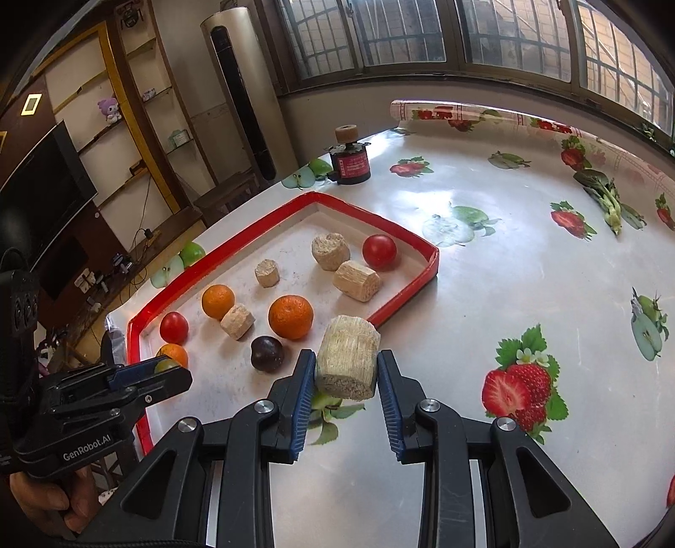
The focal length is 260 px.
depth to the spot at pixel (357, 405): 16.7 centimeters.
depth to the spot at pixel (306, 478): 13.7 centimeters.
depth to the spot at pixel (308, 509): 12.2 centimeters.
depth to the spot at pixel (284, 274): 26.8 centimeters.
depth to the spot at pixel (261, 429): 7.0 centimeters.
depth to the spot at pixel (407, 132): 51.2 centimeters.
